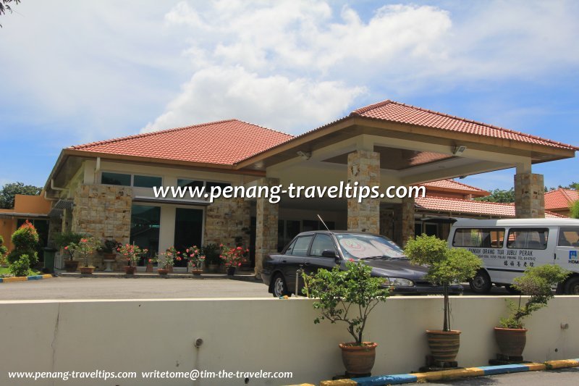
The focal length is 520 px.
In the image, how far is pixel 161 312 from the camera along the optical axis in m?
5.46

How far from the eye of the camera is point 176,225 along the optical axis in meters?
20.2

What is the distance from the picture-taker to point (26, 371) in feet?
15.9

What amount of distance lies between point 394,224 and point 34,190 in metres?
50.2

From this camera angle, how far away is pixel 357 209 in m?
13.7

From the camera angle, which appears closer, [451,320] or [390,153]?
[451,320]

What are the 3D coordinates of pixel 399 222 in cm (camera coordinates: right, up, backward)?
(498, -135, -2345)

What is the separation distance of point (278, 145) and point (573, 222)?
28.1 feet

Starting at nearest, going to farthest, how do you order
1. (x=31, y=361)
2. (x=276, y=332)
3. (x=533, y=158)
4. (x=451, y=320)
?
(x=31, y=361) → (x=276, y=332) → (x=451, y=320) → (x=533, y=158)

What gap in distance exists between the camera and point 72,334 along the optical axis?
16.6ft

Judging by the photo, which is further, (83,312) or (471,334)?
(471,334)

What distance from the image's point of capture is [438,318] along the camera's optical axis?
7227 millimetres

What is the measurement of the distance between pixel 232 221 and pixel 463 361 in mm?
14673

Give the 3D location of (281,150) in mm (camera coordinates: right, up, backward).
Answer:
(-241, 1357, -16422)

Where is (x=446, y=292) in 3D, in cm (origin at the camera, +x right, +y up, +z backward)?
(214, -136, -702)

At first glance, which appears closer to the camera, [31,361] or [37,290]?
[31,361]

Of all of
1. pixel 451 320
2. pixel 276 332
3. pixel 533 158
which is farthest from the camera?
pixel 533 158

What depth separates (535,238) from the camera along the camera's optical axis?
13.3m

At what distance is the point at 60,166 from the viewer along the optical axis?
2145 cm

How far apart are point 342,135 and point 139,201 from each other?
350 inches

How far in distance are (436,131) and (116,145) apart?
12.2m

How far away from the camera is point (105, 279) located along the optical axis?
661 inches

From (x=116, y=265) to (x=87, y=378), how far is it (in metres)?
14.5
